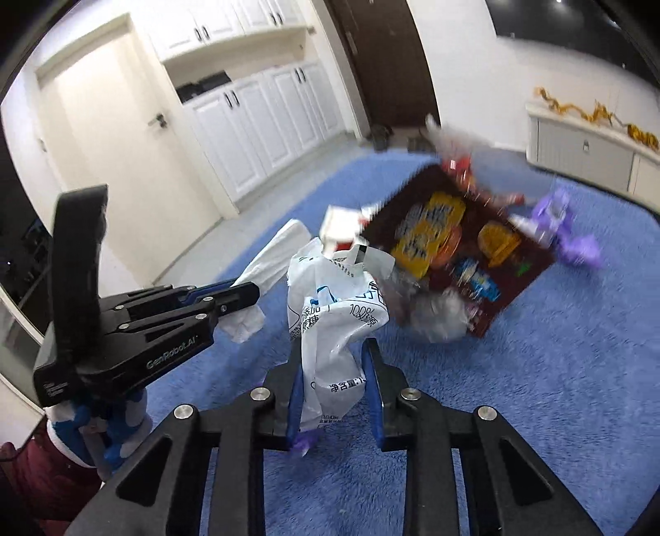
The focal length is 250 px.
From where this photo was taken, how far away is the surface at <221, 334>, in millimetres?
229 mm
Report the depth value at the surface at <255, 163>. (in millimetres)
1734 mm
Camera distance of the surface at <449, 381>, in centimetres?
14.1 cm
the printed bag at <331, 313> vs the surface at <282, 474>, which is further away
the surface at <282, 474>
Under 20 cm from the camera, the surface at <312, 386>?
yes
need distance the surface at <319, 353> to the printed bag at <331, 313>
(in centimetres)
1.7 cm
